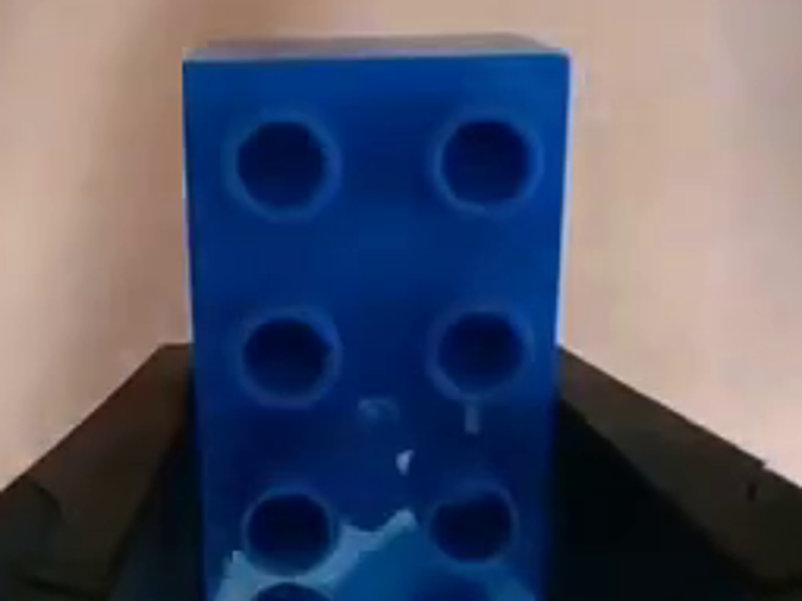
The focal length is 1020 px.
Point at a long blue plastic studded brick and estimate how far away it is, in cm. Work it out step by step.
Location: (372, 149)
Edge pixels: (196, 380), (555, 380)
Apparent size = 555 - 196 = 359 px
Real size ≈ 3.0 cm
Depth = focal length × real size / apparent size = 1020 × 3.0 / 359 = 8.5 cm
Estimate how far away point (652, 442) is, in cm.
8.0
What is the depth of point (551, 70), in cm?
8.0
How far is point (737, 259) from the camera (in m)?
0.237
